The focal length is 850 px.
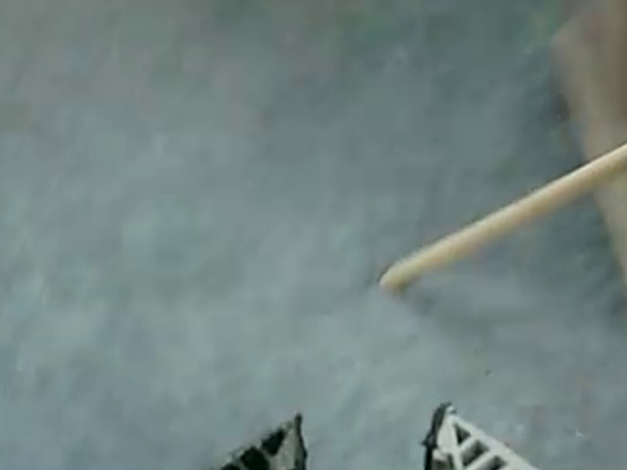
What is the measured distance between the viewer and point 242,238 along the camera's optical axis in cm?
27.2

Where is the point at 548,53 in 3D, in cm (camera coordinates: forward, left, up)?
(27.5, -7.4, 5.7)

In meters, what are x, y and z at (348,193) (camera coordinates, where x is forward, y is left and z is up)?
(0.269, -0.011, 0.013)

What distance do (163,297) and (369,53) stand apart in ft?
0.359

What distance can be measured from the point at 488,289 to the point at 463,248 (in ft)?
0.044

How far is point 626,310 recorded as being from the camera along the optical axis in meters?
0.220

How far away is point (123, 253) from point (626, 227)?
0.157 metres

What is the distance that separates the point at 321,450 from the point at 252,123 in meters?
0.123

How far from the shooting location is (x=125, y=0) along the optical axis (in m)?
0.358

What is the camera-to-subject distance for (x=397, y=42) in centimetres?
29.8

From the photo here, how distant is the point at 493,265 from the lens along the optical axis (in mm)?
239

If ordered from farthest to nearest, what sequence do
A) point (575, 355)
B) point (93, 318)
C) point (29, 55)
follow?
point (29, 55)
point (93, 318)
point (575, 355)

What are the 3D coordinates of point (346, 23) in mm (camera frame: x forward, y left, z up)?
(312, -12, 75)

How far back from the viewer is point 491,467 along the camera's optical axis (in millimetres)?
111

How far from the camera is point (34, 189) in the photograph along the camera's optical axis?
1.029 ft

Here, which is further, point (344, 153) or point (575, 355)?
point (344, 153)

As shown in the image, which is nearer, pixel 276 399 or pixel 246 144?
pixel 276 399

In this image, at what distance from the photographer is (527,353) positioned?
221 mm

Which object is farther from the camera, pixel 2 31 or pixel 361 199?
pixel 2 31

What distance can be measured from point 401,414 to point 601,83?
0.351 feet

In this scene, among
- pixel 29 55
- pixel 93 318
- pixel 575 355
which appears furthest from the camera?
pixel 29 55

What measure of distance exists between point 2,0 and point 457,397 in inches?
10.90

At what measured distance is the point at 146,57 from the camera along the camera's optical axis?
1.098 feet
